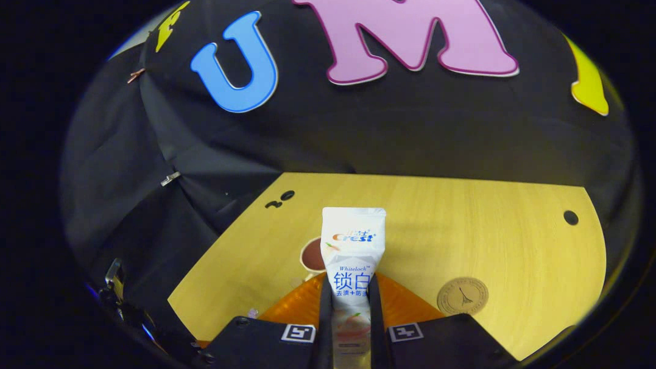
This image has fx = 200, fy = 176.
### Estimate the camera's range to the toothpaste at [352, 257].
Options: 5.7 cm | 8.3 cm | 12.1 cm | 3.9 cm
12.1 cm

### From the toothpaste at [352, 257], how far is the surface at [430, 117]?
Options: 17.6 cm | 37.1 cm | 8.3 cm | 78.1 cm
37.1 cm

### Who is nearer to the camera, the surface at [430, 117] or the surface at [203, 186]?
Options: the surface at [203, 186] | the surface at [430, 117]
the surface at [430, 117]

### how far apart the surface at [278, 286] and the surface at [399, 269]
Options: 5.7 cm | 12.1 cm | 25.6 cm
25.6 cm

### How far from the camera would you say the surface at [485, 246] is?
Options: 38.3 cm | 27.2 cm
27.2 cm

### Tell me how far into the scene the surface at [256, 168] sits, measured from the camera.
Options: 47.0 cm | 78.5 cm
78.5 cm

